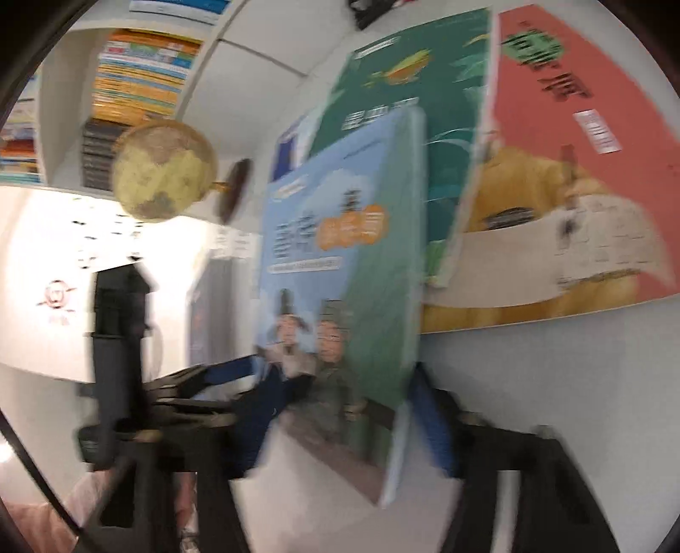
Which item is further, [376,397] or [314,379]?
[314,379]

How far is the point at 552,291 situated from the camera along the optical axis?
0.241 feet

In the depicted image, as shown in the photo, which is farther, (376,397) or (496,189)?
(376,397)

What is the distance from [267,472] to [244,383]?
0.11 m

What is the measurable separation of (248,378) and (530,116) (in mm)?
335

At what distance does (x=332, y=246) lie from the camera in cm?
15.5

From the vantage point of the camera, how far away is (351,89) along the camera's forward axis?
18.2 centimetres

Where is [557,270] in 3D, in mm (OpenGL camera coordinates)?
(80, 11, -72)

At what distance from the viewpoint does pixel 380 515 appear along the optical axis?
12.3 centimetres

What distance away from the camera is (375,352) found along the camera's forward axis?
0.13m

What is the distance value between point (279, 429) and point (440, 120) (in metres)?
0.27

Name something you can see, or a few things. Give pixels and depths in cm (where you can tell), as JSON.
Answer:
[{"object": "globe", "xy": [166, 170], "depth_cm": 29.6}, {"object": "green book", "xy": [408, 102]}, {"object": "red book", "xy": [574, 170]}]

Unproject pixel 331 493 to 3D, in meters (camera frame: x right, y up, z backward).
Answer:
(-0.008, -0.147, -0.158)

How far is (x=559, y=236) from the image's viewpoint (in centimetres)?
7.1

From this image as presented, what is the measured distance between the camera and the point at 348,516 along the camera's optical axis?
0.464ft

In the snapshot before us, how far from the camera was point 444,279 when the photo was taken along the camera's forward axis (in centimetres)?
10.8

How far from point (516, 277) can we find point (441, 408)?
0.188 feet

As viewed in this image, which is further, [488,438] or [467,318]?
[467,318]
